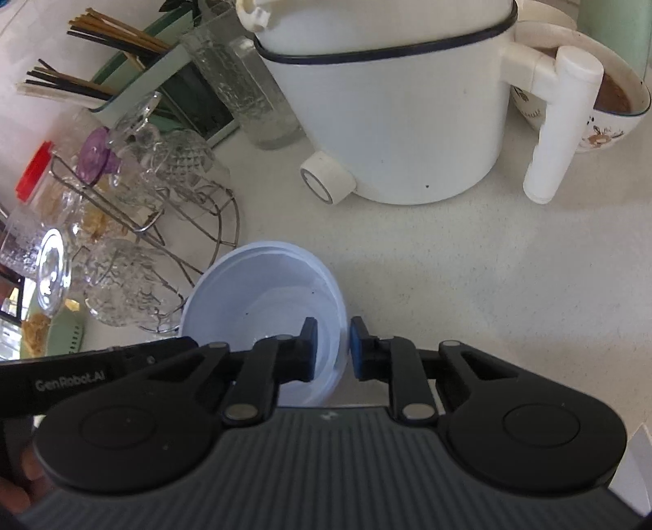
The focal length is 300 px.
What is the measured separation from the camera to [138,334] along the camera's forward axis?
25.6cm

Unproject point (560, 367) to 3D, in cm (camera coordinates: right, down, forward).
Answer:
(14.9, 7.6, 13.8)

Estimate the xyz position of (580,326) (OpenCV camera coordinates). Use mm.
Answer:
(169, 52, 143)

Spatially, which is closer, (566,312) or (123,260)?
(566,312)

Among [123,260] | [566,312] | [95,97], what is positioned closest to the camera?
[566,312]

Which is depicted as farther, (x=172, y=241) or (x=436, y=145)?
(x=172, y=241)

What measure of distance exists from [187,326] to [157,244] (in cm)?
16.7

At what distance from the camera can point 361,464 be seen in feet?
0.135

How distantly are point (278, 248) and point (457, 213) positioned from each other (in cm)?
13.3

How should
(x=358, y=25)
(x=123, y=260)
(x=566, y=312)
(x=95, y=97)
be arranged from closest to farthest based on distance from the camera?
(x=358, y=25) < (x=566, y=312) < (x=123, y=260) < (x=95, y=97)

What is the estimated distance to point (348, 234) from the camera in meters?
0.229

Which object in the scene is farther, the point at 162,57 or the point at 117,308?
the point at 162,57

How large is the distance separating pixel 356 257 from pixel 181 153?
16.7 centimetres

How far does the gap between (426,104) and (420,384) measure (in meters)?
0.128

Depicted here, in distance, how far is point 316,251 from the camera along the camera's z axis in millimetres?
231

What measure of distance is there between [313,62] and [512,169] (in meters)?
0.182

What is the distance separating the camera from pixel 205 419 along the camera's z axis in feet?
0.162

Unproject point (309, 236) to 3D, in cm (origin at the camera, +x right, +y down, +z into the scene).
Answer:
(-1.5, -1.1, 23.9)

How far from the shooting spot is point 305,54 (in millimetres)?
119

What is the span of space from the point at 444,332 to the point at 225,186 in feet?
0.785

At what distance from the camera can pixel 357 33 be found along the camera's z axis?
100 millimetres

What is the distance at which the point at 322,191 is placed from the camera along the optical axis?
0.217 metres

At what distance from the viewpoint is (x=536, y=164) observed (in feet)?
0.488
